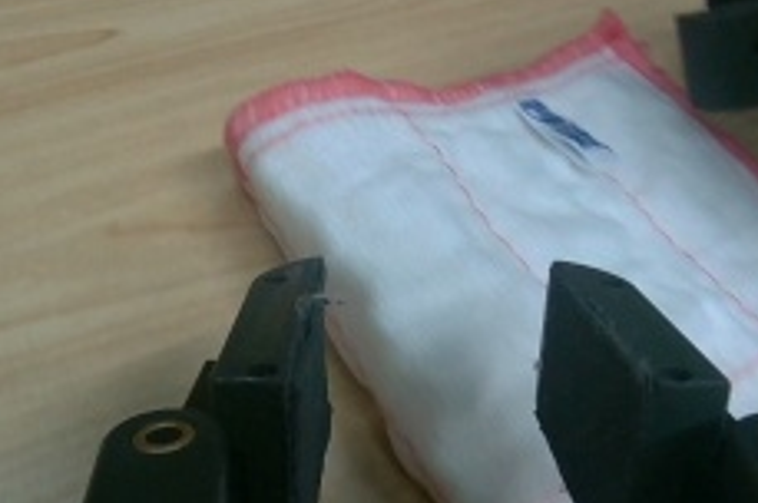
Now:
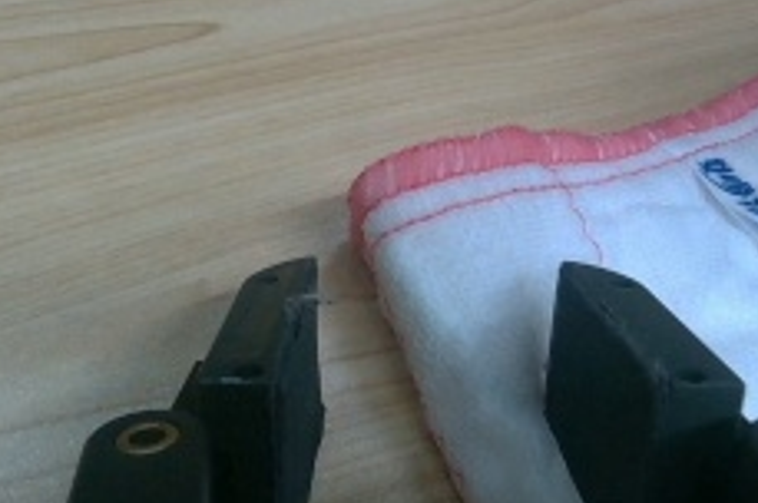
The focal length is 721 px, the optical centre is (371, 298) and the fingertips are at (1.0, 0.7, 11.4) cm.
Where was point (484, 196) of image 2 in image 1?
[328, 116]
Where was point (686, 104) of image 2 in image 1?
[513, 64]
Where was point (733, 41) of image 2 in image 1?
[557, 16]
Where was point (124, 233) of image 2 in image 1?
[48, 190]
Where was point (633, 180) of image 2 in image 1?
[465, 114]
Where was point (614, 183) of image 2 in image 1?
[449, 115]
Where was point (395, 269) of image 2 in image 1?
[265, 180]
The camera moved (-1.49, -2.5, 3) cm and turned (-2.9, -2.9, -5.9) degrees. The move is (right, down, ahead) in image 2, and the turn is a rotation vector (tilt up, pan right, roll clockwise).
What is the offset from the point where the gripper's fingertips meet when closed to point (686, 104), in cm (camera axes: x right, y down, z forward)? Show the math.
Same point in image 1: (513, 64)
Lens distortion: small
Without the rotation = (513, 64) rotated by (2.9, 2.9, 5.9) degrees = (580, 38)
Shift in x = 580 - 686 = -106 px
Pixels from centre = 580 - 371 = 209 px
Depth = (focal length * move right - pixels from centre * move ahead) / shift = (721 * (-1.49) - 209 * 3) / (-106) = (-1074.29 - 627) / (-106) = -1701.29 / (-106) = 16.0 cm
Right of the camera = (x - centre x) * depth / focal length = (686 - 371) * 16.0 / 721 = 7.0 cm
Down from the camera = (y - centre y) * depth / focal length = (104 - 298) * 16.0 / 721 = -4.3 cm
Offset = (right, down, depth) - fingertips = (7.0, -4.3, 16.0) - (1.0, 0.7, 11.4) = (6.0, -5.0, 4.6) cm
Would closing now pinch that exact spot? no
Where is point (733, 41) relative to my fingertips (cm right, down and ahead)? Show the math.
Same point in image 1: (557, 16)
Lens distortion: small
Without the rotation = (557, 16) rotated by (2.9, 2.9, 5.9) degrees = (632, -8)
Shift in x = 632 - 733 = -101 px
Pixels from centre = 632 - 371 = 261 px
Depth = (focal length * move right - pixels from centre * move ahead) / shift = (721 * (-1.49) - 261 * 3) / (-101) = (-1074.29 - 783) / (-101) = -1857.29 / (-101) = 18.4 cm
Right of the camera = (x - centre x) * depth / focal length = (733 - 371) * 18.4 / 721 = 9.2 cm
Down from the camera = (y - centre y) * depth / focal length = (41 - 298) * 18.4 / 721 = -6.6 cm
Offset = (right, down, depth) - fingertips = (9.2, -6.6, 18.4) - (1.0, 0.7, 11.4) = (8.2, -7.3, 7.0) cm
Would closing now pinch that exact spot? no
